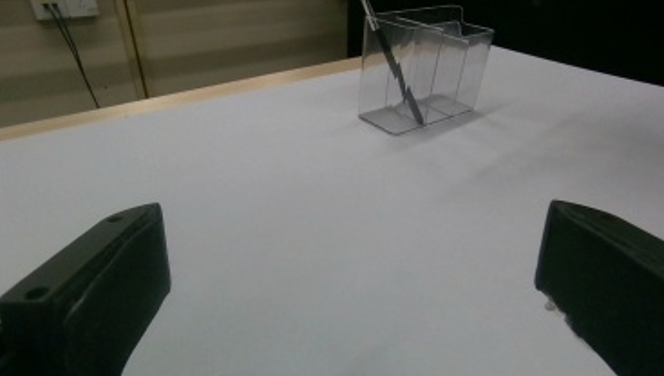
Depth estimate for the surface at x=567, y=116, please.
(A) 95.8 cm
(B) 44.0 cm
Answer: (B) 44.0 cm
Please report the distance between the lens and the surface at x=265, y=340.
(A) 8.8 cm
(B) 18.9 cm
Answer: (B) 18.9 cm
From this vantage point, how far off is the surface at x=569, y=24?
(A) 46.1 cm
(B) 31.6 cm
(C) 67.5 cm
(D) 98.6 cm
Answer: (D) 98.6 cm
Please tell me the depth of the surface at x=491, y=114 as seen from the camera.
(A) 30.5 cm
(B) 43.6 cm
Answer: (B) 43.6 cm
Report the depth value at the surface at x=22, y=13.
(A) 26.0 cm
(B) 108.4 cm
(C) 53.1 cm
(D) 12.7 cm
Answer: (B) 108.4 cm
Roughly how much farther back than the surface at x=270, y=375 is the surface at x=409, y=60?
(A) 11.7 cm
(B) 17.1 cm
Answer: (B) 17.1 cm
